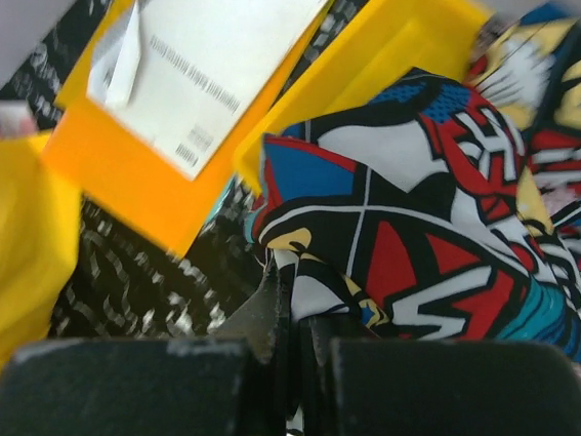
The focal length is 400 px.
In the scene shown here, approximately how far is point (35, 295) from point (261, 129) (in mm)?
317

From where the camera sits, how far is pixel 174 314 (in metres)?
0.458

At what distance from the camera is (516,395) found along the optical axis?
0.031 meters

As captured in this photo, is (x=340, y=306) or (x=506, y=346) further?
(x=340, y=306)

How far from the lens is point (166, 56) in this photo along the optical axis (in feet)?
1.518

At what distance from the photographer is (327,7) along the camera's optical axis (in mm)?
435

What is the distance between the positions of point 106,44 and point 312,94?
25.0cm

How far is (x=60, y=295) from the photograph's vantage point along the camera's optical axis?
0.510m

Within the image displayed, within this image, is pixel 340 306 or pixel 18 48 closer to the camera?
pixel 340 306

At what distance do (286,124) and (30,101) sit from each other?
0.403 metres

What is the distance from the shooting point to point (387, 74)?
0.407 metres

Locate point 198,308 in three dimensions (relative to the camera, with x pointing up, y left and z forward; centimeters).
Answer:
(-10.1, 10.3, 45.0)

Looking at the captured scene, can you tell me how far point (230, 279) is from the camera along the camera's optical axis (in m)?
0.441

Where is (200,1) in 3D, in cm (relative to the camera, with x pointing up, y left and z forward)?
(25.1, 10.5, 46.4)

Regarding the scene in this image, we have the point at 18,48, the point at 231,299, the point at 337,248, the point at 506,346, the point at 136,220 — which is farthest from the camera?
the point at 18,48

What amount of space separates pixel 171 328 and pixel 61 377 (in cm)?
45.5

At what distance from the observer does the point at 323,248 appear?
11.1 cm

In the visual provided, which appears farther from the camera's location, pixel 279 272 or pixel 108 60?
pixel 108 60

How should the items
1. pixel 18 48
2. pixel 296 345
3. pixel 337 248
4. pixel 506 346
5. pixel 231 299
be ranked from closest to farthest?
pixel 506 346
pixel 296 345
pixel 337 248
pixel 231 299
pixel 18 48

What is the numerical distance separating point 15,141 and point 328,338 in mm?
548

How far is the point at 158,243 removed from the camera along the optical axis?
1.549 feet

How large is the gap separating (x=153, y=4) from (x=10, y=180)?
25.6 centimetres

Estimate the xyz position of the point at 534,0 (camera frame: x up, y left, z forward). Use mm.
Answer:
(194, -217, 348)
